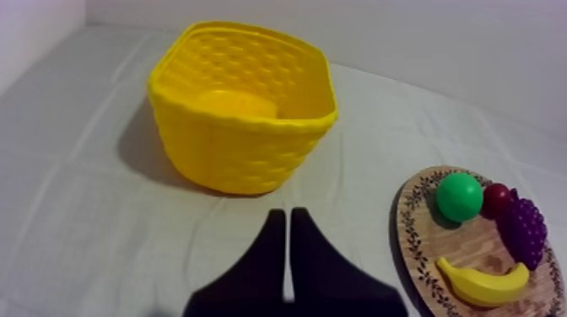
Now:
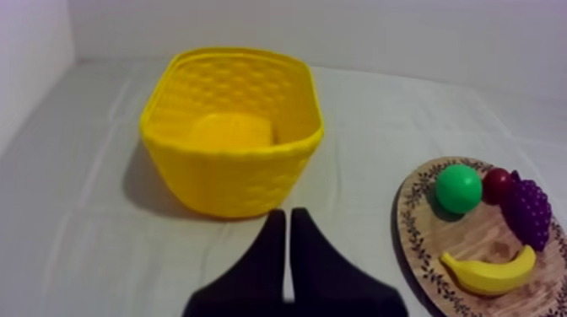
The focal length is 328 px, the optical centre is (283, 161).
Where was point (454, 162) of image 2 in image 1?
[455, 172]
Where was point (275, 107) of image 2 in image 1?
[284, 91]
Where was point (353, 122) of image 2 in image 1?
[358, 120]
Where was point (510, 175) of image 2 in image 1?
[509, 192]
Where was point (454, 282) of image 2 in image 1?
[448, 289]
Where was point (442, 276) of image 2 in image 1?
[437, 281]
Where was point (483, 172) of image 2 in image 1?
[482, 185]
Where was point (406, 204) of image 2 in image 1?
[406, 204]
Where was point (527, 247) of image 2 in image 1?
[521, 264]
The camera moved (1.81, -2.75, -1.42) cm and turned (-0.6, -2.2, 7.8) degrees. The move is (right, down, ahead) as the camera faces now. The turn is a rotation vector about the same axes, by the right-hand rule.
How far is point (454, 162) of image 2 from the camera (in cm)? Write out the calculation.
In image 1: (455, 172)
Lens distortion: too large to triangulate
Estimated depth: about 48.9 cm
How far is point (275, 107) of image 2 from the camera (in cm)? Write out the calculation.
In image 1: (284, 91)
Lens distortion: small
With the camera's turn undone = (284, 91) rotated by (0.6, 2.2, -7.8) degrees = (287, 87)
Parallax in y = 87 - 107 = -20 px
Pixels from centre = 87 - 161 = -74 px
Depth = (focal length * move down - pixels from centre * move ahead) / parallax = (328 * (-2.75) - (-74) * (-1.42)) / (-20) = (-902 - 105.08) / (-20) = -1007.08 / (-20) = 50.4 cm
